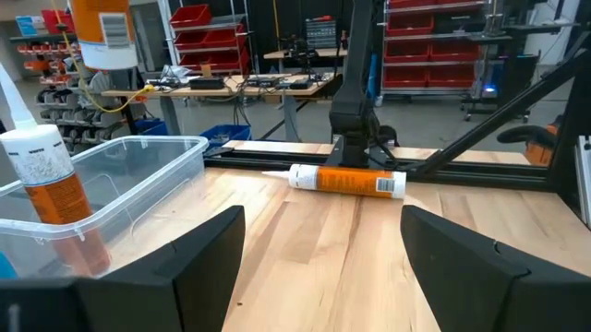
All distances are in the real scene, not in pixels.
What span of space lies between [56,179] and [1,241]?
0.244 ft

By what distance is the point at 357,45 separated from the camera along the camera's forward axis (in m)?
0.558

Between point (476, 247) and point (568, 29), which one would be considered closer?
point (476, 247)

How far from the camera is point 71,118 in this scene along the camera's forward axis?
2.639 metres

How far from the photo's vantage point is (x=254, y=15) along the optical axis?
4.464 metres

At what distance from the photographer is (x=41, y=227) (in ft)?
0.896

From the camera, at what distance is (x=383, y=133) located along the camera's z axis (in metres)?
0.750

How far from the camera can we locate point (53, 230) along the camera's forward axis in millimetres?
270

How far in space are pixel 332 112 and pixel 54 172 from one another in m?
0.439

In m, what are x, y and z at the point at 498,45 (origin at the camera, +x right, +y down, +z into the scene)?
(2.361, -1.454, 3.484)

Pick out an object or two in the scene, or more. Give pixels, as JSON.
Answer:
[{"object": "clear bin", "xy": [129, 180]}]

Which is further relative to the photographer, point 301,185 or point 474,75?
point 474,75

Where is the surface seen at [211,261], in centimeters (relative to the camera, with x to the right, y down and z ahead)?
(-2.1, 2.3, 7.4)

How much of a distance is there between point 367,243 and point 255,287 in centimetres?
17.5

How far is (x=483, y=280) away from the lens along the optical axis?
67 millimetres

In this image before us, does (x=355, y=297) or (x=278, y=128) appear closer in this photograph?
(x=355, y=297)

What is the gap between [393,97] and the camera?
15.056 feet

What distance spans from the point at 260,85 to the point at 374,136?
1.557 m
